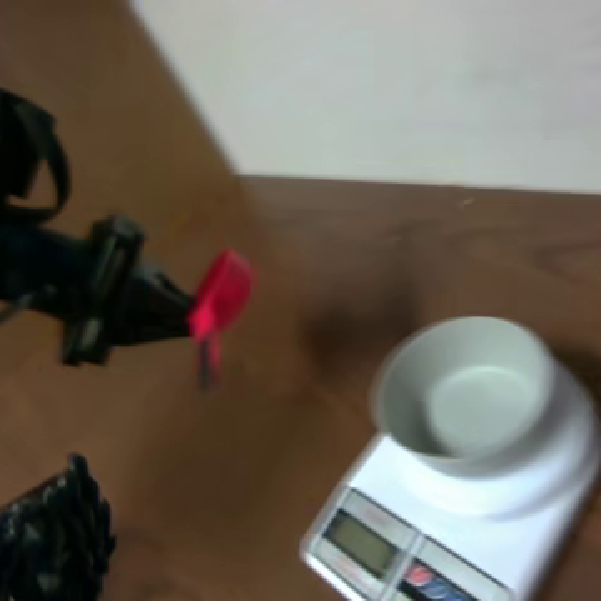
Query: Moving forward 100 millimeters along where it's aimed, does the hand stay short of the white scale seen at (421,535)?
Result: Yes.
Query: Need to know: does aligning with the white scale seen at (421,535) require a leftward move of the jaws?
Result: No.
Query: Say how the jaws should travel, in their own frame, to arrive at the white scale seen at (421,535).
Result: Right: 46 millimeters / down: 227 millimeters / forward: 194 millimeters.
